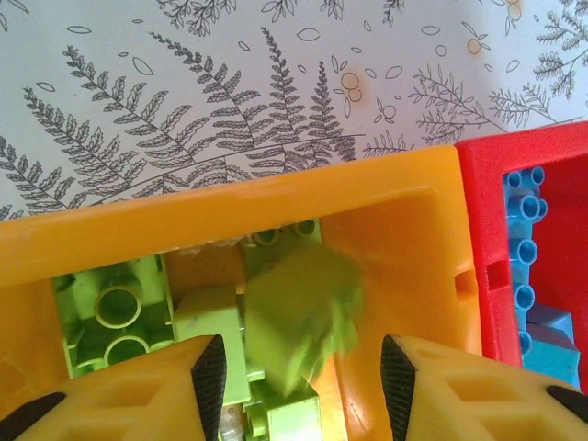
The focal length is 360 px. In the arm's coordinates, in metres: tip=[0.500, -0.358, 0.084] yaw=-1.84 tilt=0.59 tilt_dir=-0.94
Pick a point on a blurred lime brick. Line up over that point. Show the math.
Blurred lime brick: at (299, 312)
Where the gripper would land: (277, 329)
Offset right in the picture ≈ 0.007 m
Offset up in the picture ≈ 0.005 m
Picture right, in the arm's axes = (cos(yaw), sin(yaw)) = (cos(-1.84), sin(-1.84)) = (-0.266, -0.964)
Picture up, in the arm's axes = (-sin(yaw), cos(yaw)) = (0.964, -0.266)
Move = offset right * picture right + offset up * picture up = 0.007 * (-0.266, -0.964) + 0.005 * (0.964, -0.266) = (0.003, -0.008) m
Target = tip + move = (0.500, -0.358) + (0.003, -0.008) = (0.503, -0.366) m
Distance to move = sqrt(0.003^2 + (-0.008)^2) = 0.009 m
Already lined up (within 0.02 m)? 0.009 < 0.02, so yes
